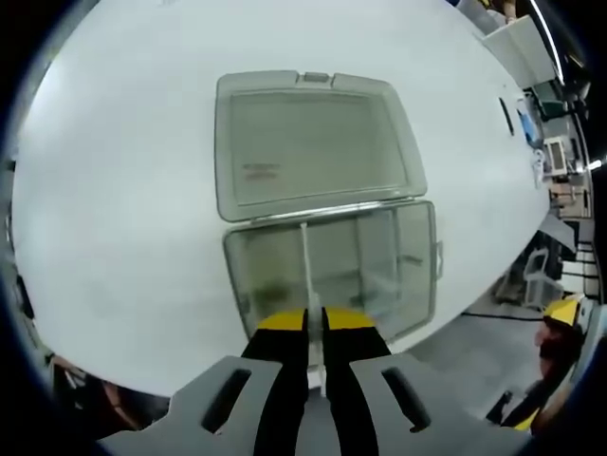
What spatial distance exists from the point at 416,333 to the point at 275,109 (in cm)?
30.1

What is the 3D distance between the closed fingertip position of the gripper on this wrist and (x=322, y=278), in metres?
0.052

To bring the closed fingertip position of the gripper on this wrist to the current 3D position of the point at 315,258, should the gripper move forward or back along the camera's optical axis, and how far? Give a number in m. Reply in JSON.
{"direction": "forward", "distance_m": 0.048}

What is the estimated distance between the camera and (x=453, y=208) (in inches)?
8.66

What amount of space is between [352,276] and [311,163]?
0.353 ft

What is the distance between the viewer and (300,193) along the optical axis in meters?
0.140

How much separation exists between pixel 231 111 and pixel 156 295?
0.172 m

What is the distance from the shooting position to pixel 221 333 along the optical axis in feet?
0.499

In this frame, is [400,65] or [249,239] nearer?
[249,239]

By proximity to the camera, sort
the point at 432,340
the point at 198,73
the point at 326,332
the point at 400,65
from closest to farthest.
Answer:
the point at 326,332 < the point at 198,73 < the point at 400,65 < the point at 432,340

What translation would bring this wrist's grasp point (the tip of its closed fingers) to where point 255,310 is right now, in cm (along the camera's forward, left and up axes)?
(3.5, 4.6, -2.6)

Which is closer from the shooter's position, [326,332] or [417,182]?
[326,332]

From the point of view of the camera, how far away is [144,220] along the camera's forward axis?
13.2 cm

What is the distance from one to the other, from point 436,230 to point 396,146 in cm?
11.6

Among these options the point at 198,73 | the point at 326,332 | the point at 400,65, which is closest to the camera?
the point at 326,332

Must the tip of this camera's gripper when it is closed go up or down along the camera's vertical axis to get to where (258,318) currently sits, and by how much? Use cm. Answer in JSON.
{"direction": "down", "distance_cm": 3.5}

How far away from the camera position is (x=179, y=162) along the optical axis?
14.0 cm

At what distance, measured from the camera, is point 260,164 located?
0.133 meters

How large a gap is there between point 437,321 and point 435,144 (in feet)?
0.799

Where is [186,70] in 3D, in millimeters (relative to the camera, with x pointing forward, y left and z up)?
(132, 128, 153)

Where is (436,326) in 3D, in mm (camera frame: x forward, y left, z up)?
(224, -183, -153)

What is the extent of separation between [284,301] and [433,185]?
20.9 centimetres

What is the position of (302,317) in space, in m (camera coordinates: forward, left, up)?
(0.095, 0.005, -0.049)

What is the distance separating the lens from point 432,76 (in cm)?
21.4

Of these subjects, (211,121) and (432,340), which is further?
(432,340)

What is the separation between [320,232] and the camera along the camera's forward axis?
172mm

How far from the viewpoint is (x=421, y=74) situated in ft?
0.679
